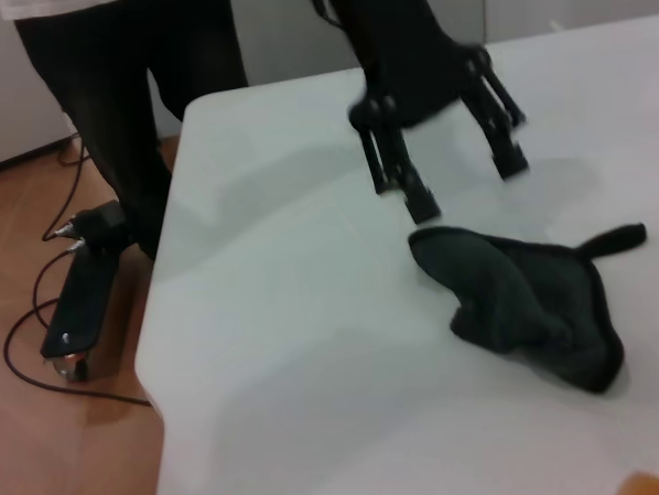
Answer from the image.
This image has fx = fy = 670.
Measured from the camera, the farther of the point at (134, 412) and the point at (302, 389) is the point at (134, 412).
The estimated distance from the point at (134, 412) to the point at (31, 34) is 73.4 centimetres.
From the lens, the point at (31, 34) is about 119.9 centimetres away.
The z-distance from the camera to the point at (641, 366) is 34.5 centimetres.
The range from the camera to the point at (202, 241) is 49.7 centimetres.
In this image, the depth of the point at (61, 248) is roughly 183.2 centimetres.
